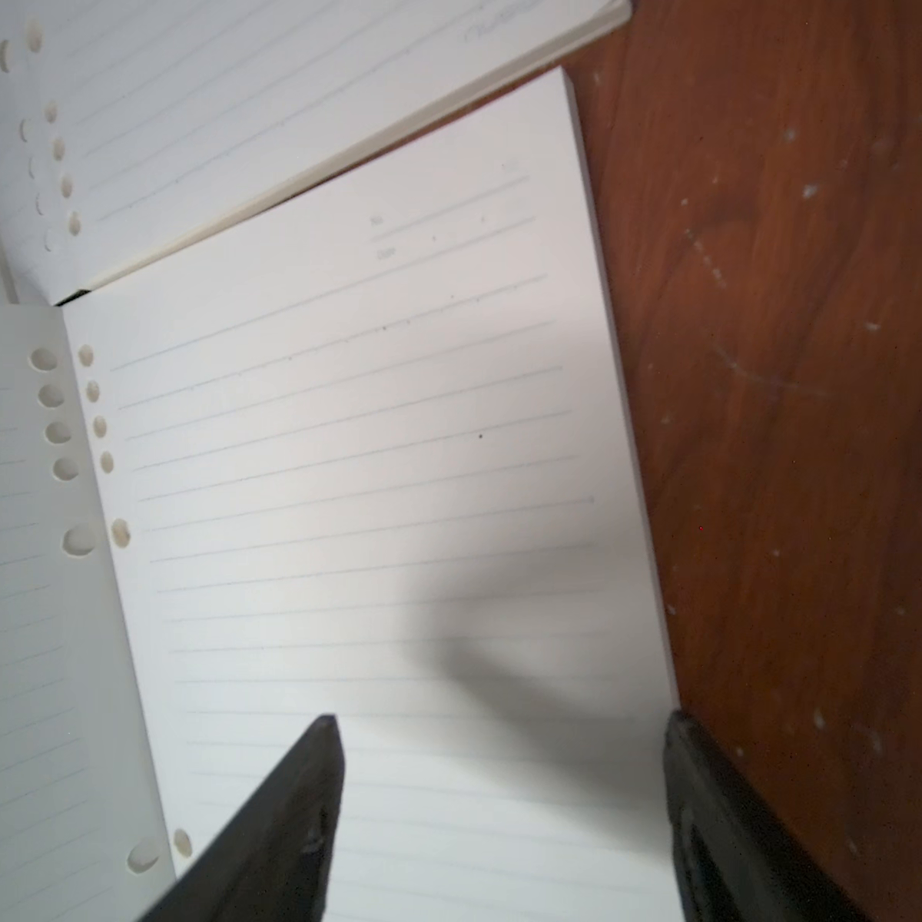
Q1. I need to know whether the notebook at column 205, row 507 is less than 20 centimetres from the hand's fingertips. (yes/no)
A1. Yes.

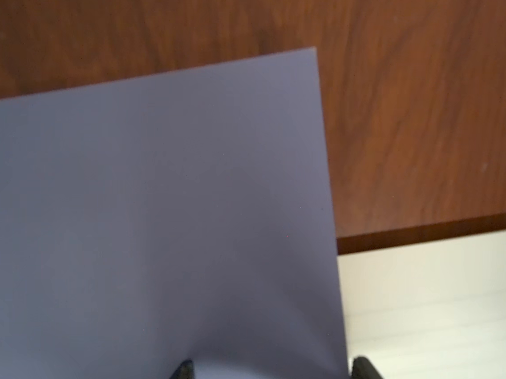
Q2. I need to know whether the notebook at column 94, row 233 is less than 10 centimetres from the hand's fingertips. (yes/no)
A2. Yes.

